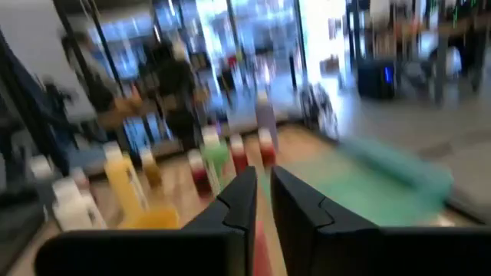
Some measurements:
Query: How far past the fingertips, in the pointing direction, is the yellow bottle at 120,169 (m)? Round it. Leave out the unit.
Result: 0.32
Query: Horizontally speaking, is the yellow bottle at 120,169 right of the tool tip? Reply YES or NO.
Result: NO
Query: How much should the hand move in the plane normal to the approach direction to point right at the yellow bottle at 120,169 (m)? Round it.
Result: left by 0.25, then down by 0.17
